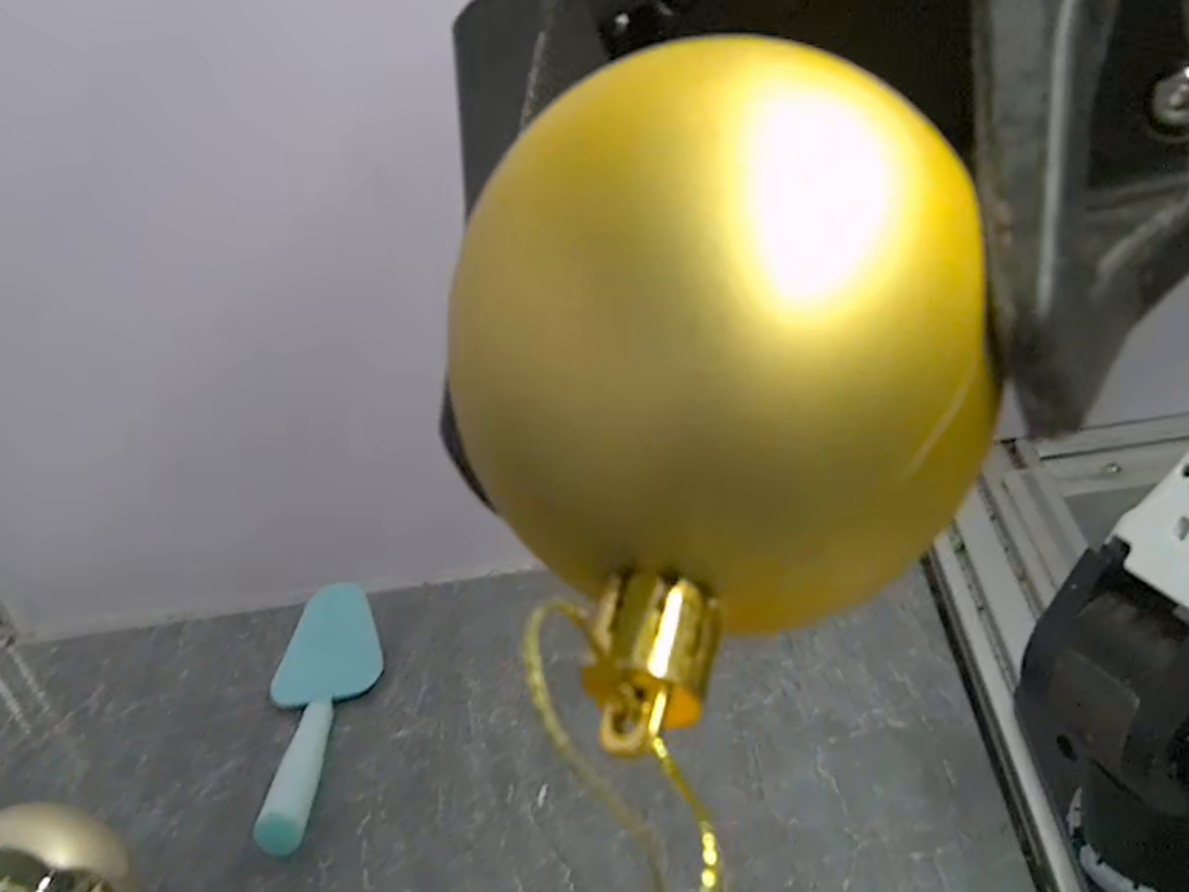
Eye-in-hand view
the gold ball @ (720, 296) width, estimated: 4.8 cm
the gold ball @ (720, 296) observed depth: 8.7 cm
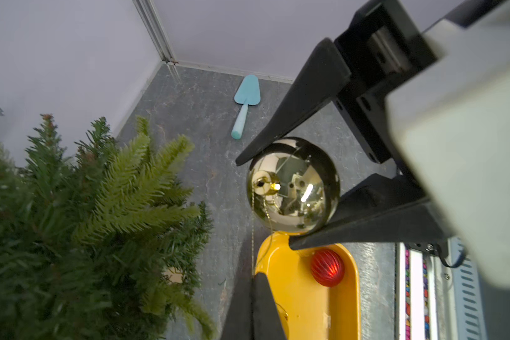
the shiny gold bauble width, estimated: 4.8 cm
the shiny gold bauble observed depth: 11.0 cm
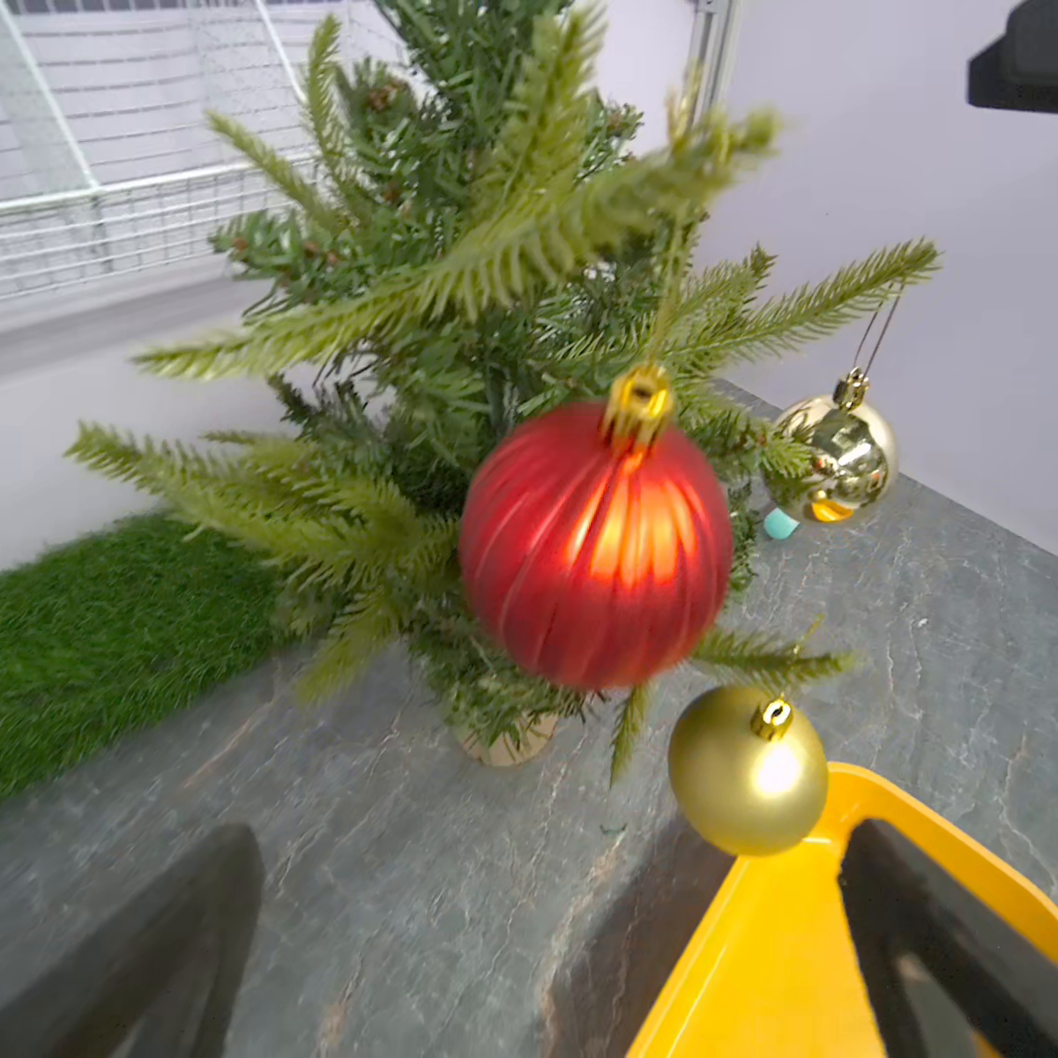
the shiny gold ball @ (750, 769) width, estimated: 5.3 cm
the shiny gold ornament @ (850, 435) observed depth: 26.3 cm
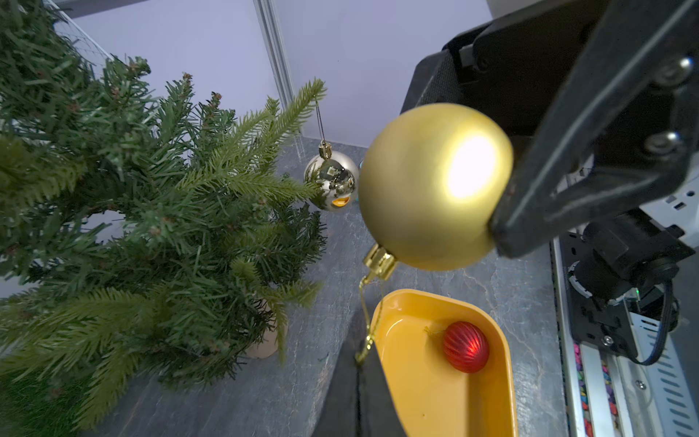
the red ornament @ (464, 345) width, estimated: 5.5 cm
the shiny gold bauble @ (333, 172) observed depth: 24.0 cm
